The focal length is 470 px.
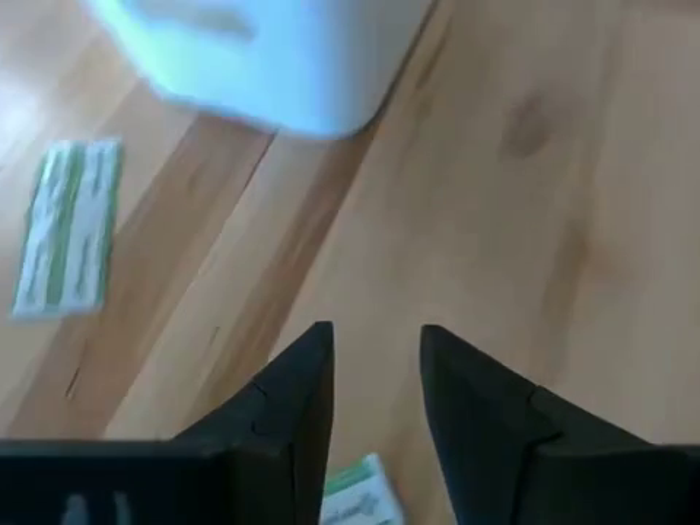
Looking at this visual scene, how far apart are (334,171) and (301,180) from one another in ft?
0.052

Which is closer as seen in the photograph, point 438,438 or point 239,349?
point 438,438

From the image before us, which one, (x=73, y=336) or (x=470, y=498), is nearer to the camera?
(x=470, y=498)

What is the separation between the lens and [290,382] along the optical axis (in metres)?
0.074

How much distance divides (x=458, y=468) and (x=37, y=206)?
0.725 feet

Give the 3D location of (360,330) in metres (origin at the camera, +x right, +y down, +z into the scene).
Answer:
(0.004, 0.026, 0.182)

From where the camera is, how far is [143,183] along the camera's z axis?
0.218m

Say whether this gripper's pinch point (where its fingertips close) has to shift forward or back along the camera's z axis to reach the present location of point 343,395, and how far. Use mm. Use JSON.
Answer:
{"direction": "forward", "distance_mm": 61}

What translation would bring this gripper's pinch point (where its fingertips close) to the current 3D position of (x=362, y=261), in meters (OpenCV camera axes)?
(-0.003, -0.021, 0.085)

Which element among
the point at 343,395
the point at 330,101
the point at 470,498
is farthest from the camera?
the point at 330,101

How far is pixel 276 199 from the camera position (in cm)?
21.1

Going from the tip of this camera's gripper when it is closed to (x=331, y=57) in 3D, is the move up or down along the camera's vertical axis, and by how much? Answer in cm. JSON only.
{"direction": "up", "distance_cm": 9.5}

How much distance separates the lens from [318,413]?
0.077 m

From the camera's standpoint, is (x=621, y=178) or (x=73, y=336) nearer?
(x=73, y=336)

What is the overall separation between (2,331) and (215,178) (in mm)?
108

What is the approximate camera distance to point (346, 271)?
19.3cm

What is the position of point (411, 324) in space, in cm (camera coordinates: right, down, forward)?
(2.4, 2.4, 18.2)

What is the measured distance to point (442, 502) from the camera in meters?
0.154

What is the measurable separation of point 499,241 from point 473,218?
15mm

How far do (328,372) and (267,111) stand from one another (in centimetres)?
15.0

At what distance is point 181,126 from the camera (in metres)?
0.233

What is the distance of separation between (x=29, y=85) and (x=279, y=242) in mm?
177

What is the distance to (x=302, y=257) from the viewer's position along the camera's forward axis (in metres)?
0.197

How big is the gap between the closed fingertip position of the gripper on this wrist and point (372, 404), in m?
0.067

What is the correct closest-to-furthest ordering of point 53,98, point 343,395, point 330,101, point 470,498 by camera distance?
1. point 470,498
2. point 343,395
3. point 330,101
4. point 53,98

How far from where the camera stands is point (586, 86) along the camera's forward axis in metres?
0.232

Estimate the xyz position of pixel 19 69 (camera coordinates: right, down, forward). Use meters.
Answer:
(-0.185, -0.108, 0.259)
